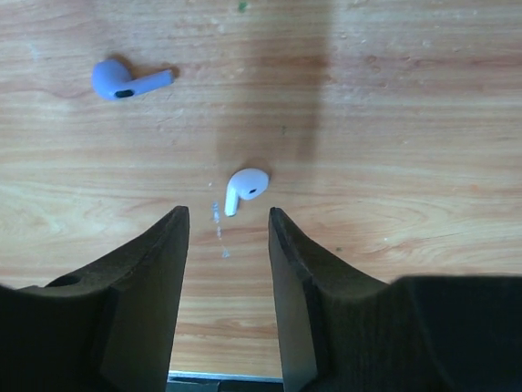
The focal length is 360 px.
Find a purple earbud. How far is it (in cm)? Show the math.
Position in the image: (113, 82)
Edges: (92, 75), (157, 88)
Size in pixels = √((157 - 92)² + (88 - 75)²) = 66 px
Actual size ≈ 2.7 cm
Distance = focal length × actual size / size in pixels = 360 × 2.7 / 66 = 14.7 cm
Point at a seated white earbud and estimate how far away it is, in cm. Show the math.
Position in the image: (249, 182)
Edges: (232, 176), (250, 199)
Size in pixels = √((250 - 232)² + (199 - 176)²) = 29 px
Actual size ≈ 1.4 cm
Distance = focal length × actual size / size in pixels = 360 × 1.4 / 29 = 17.4 cm
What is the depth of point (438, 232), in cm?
18.5
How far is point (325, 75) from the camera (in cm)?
14.4
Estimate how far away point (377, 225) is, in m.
0.19
